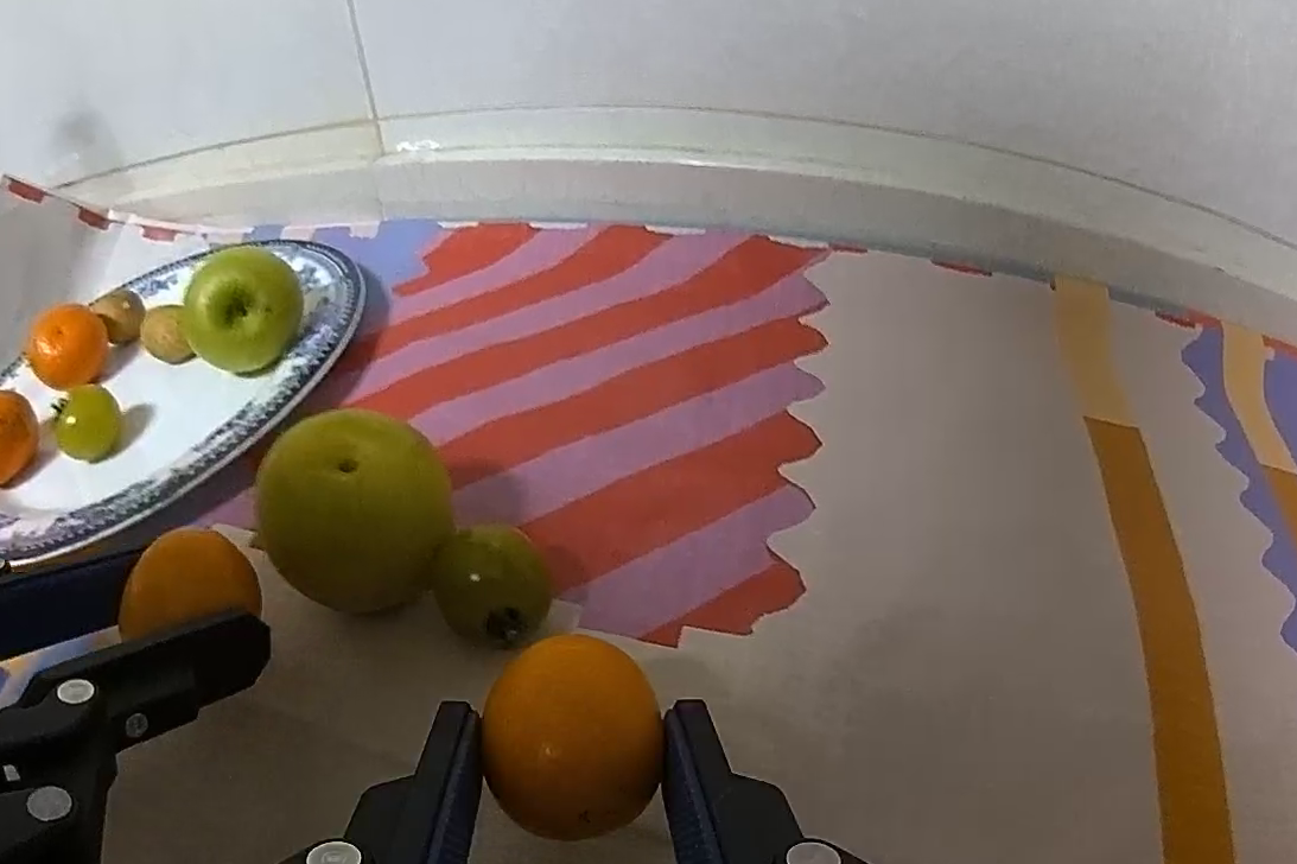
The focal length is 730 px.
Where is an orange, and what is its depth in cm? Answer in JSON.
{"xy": [570, 717], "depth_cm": 10.6}
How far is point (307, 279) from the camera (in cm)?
30.2
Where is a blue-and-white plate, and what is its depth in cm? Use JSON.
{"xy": [194, 418], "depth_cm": 25.2}
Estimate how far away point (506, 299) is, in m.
0.28
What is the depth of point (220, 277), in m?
0.24
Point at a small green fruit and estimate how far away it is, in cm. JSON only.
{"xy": [490, 572], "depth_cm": 15.9}
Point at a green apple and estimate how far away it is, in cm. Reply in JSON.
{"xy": [247, 294], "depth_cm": 24.2}
